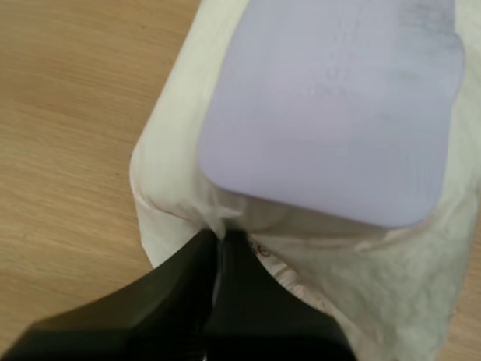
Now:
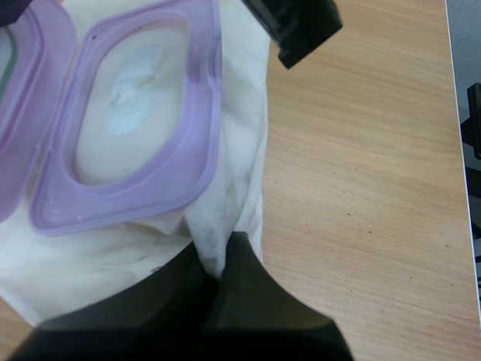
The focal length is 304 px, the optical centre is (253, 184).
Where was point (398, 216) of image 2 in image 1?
out of view
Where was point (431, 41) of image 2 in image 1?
out of view
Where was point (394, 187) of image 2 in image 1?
out of view
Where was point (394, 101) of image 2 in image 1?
out of view
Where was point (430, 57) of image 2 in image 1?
out of view
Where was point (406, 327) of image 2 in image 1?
out of view
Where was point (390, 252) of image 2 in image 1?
out of view
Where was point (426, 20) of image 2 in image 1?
out of view
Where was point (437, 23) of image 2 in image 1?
out of view
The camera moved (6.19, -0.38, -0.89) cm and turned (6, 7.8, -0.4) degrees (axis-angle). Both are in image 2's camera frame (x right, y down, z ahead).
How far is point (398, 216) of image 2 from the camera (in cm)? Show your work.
In image 1: out of view, so can't triangulate
Depth by eye ≈ 19.8 cm
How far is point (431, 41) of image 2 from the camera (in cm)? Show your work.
In image 1: out of view, so can't triangulate
Depth by eye ≈ 28.5 cm
